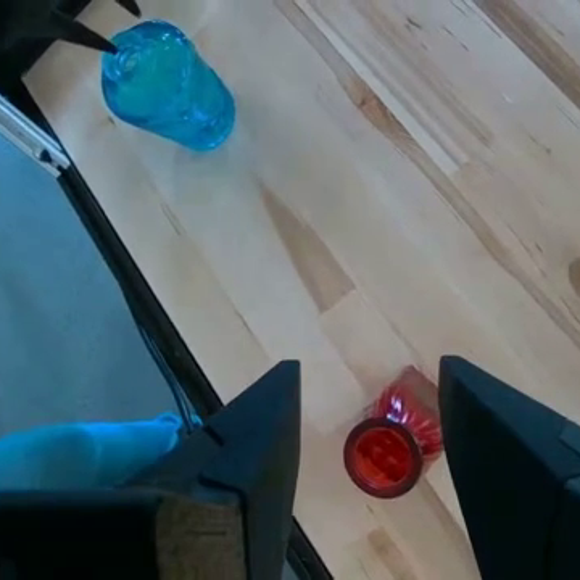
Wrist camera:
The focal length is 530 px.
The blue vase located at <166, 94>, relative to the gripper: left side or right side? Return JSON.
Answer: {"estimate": "left"}
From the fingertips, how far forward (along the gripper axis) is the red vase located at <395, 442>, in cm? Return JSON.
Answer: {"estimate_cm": 10.7}
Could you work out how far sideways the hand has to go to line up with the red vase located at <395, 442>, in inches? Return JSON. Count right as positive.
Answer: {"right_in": 0.9}
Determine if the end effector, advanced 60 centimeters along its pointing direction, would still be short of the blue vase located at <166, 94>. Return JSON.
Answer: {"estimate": false}
